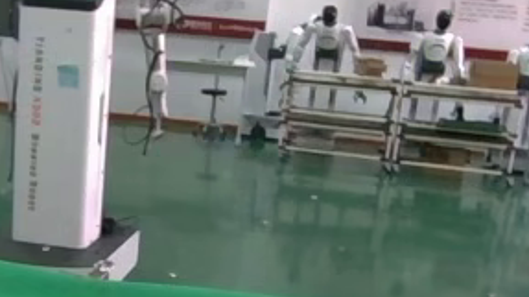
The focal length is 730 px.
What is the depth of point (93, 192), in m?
2.69
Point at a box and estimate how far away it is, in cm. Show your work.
Position in the image: (489, 74)
Edge pixels: (471, 72), (517, 78)
Size in pixels = sqrt((517 - 471)**2 + (78 - 72)**2) = 46 px
Physical size ~ 34.5 cm
Depth = focal length * physical size / size in pixels = 730 * 34.5 / 46 = 547.5 cm
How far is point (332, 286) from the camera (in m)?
3.31
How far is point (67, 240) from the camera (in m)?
2.66
